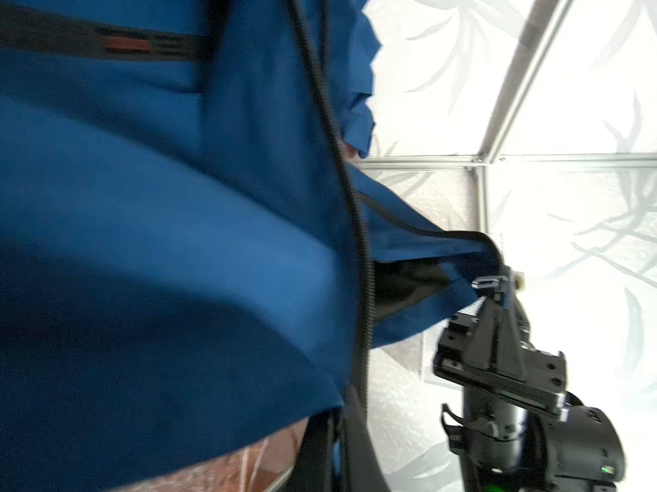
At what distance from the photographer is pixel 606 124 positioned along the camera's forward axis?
2.224 ft

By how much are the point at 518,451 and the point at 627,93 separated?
30.42 inches

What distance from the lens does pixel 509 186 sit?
81.4 cm

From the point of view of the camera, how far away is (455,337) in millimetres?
278

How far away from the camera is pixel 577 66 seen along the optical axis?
22.42 inches

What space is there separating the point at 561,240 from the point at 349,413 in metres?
0.91

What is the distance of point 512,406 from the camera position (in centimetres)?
23.2

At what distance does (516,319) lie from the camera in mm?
232

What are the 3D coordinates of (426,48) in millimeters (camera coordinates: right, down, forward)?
(208, -392, 587)

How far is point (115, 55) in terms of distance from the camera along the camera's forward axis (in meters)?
0.13

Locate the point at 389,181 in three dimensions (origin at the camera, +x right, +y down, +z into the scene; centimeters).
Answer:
(19.8, -19.6, 90.4)

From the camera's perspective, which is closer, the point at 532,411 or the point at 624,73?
the point at 532,411

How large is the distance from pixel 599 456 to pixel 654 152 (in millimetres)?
899

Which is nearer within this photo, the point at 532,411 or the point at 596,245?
the point at 532,411

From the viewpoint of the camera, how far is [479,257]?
0.759ft

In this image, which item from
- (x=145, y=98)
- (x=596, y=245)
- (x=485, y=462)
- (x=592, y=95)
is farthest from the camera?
(x=596, y=245)

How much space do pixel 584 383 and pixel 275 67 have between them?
0.87m
